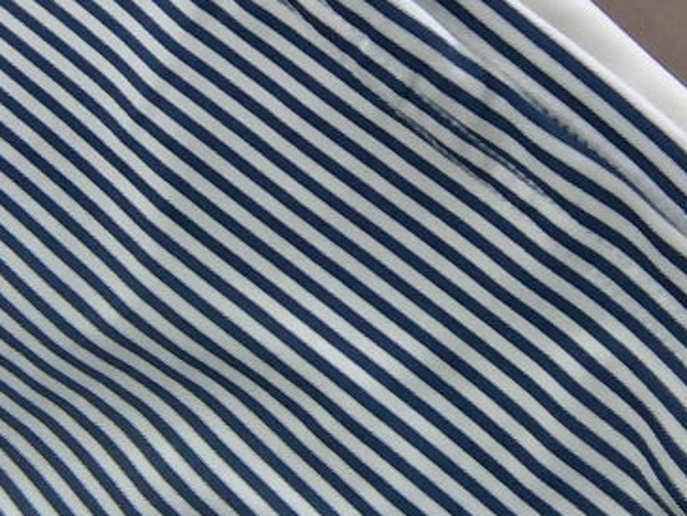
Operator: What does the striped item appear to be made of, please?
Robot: It appears to be made of soft woven or knitted fabric.
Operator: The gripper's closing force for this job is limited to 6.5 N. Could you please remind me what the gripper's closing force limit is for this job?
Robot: The closing force limit is 6.5 N.
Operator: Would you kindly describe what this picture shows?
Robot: The picture shows a close-up of navy and whitish striped fabric with some wrinkles and stitching near the upper right, beside a white edge and a small brownish area in the corner.
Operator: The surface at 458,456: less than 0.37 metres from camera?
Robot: yes
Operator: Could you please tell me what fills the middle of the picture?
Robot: It is a piece of striped cloth, with dark blue and whitish diagonal stripes.
